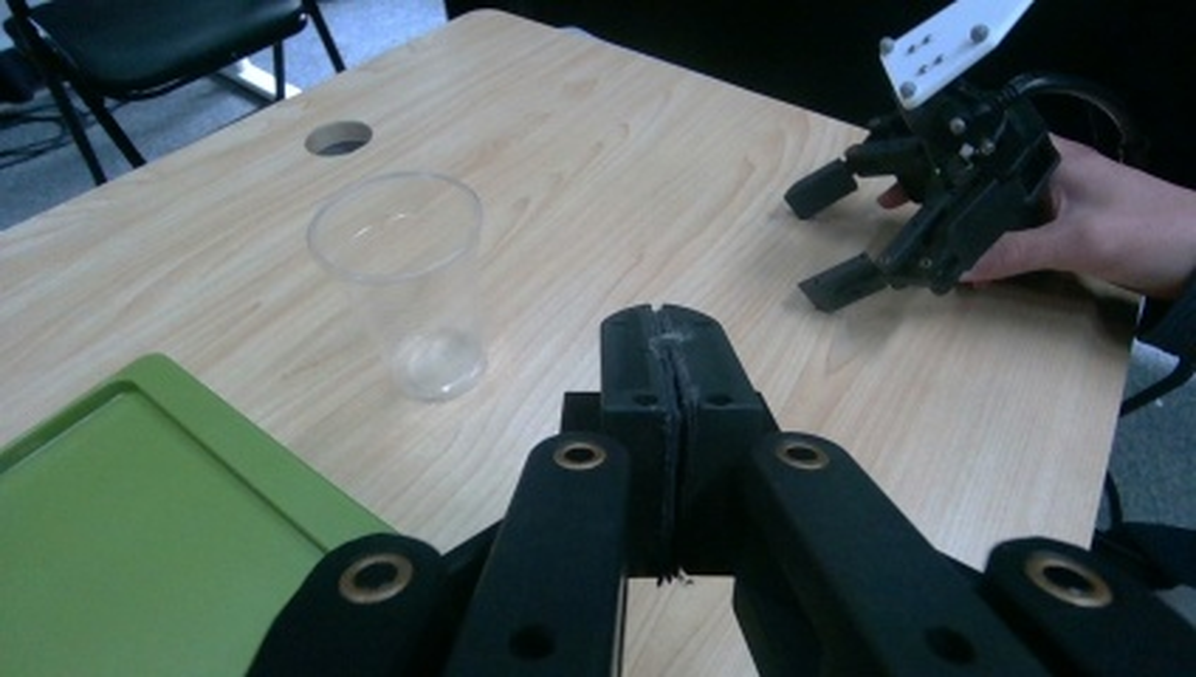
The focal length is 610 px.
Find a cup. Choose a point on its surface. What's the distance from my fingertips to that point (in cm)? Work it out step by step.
Where the fingertips would meet: at (650, 379), depth ≈ 11.4 cm
Cup: at (396, 227), depth ≈ 28.3 cm
Forward = object depth - fingertip depth = 28.3 - 11.4 = 16.9 cm
Right of the fingertips ≈ -10.3 cm
Down from the fingertips ≈ -5.9 cm
Total distance = sqrt(forward^2 + right^2 + down^2) = sqrt(16.9^2 + (-10.3)^2 + (-5.9)^2) = 20.7 cm
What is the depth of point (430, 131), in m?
0.472
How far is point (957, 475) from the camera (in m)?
0.280
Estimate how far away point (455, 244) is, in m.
0.292
